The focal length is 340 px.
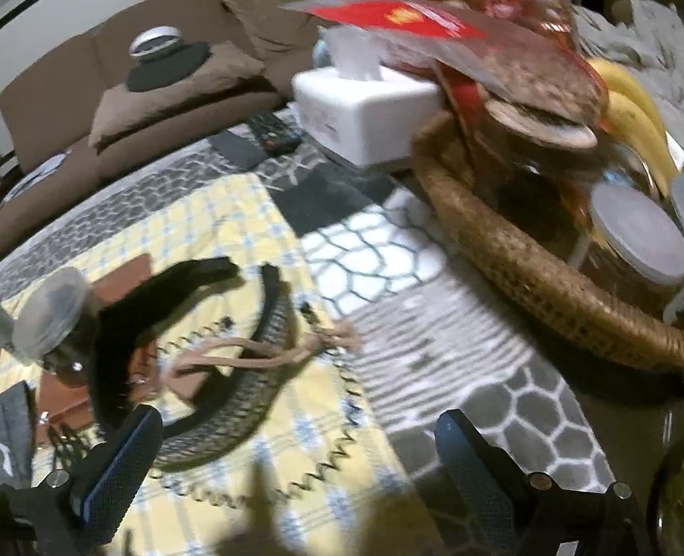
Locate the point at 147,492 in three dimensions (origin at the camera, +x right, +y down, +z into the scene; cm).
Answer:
(-11.5, 12.8, 14.8)

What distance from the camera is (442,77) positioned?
26.5cm

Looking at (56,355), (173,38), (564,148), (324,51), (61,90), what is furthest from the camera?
(61,90)

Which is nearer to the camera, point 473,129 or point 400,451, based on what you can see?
point 400,451

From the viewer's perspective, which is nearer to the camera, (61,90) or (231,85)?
(231,85)

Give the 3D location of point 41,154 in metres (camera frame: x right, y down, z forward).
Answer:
(-1.344, -0.632, 1.016)

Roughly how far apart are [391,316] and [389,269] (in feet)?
0.14

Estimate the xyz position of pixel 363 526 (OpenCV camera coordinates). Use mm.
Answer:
(14, 119, 131)

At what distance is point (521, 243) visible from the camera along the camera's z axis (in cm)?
14.7

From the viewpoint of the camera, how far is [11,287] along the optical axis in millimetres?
347

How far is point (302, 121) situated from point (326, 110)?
0.280 feet

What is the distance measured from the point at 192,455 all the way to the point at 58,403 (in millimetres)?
159

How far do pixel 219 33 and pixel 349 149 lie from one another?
135.1 centimetres

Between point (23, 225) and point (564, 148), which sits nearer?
point (564, 148)

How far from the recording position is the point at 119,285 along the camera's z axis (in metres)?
0.28

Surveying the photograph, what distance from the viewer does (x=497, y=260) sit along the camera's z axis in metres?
0.16

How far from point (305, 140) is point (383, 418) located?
35.8cm

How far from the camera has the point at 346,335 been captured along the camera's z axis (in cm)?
21.0

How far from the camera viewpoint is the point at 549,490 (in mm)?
59

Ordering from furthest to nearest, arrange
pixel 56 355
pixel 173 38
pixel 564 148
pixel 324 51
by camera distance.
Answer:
pixel 173 38 > pixel 324 51 > pixel 56 355 > pixel 564 148

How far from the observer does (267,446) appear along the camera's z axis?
16.6cm

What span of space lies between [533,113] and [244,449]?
0.903 ft

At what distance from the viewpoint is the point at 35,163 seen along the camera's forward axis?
101.6cm
